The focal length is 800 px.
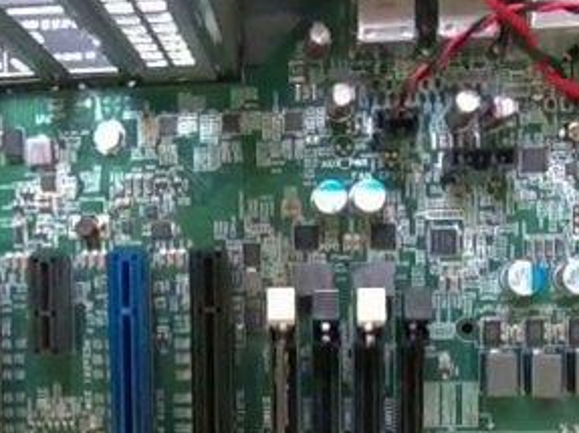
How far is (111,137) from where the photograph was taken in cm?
20.2

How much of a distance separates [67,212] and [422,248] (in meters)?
0.091

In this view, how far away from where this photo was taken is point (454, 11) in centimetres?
18.9

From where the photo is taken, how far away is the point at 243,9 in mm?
193

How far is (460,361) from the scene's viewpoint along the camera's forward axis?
0.649 ft

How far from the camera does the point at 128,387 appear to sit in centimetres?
19.0

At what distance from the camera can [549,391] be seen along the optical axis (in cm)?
19.0

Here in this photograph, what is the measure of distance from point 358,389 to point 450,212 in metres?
0.049

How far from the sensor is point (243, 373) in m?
0.199

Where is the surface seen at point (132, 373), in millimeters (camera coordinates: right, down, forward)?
(-39, 39, 190)

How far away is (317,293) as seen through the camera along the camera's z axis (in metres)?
0.181

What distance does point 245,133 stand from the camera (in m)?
0.204

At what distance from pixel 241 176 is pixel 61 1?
2.76 inches

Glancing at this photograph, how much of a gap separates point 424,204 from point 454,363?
0.040 meters

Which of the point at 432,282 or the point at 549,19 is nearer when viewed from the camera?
the point at 549,19

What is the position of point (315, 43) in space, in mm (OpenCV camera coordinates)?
(6, -40, 194)

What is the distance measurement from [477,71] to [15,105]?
11.7 centimetres

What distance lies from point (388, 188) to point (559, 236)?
0.043 m

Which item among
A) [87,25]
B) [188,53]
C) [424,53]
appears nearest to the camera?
[87,25]

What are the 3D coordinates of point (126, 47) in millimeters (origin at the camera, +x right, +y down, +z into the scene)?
(-36, -37, 176)

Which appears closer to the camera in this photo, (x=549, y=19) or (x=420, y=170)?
(x=549, y=19)

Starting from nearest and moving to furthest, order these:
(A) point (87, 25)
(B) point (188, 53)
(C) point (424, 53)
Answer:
(A) point (87, 25)
(B) point (188, 53)
(C) point (424, 53)

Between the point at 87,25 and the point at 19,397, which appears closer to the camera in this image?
the point at 87,25
